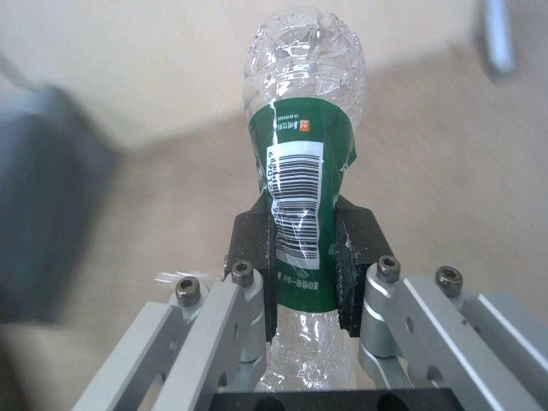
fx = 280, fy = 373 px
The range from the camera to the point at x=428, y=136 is six hundred twenty-four millimetres.
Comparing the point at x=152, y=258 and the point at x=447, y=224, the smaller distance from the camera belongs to the point at x=447, y=224.
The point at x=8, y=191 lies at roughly seven hundred one millimetres from the camera.
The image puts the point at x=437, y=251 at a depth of five hundred twelve millimetres.
